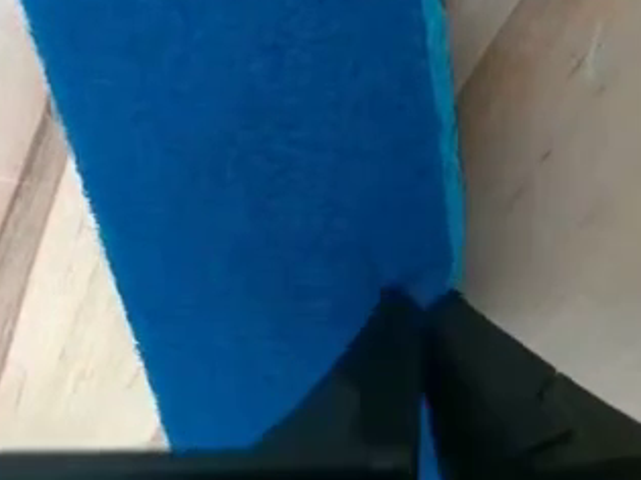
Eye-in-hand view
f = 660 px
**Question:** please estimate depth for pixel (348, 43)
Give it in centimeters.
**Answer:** 9.0 centimeters

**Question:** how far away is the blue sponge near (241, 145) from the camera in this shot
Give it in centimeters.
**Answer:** 10.0 centimeters

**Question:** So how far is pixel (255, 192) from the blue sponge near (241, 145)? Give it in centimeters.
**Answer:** 0.8 centimeters

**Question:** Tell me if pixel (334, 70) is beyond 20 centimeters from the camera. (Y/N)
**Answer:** N

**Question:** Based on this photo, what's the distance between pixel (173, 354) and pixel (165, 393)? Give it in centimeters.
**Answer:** 0.9 centimeters

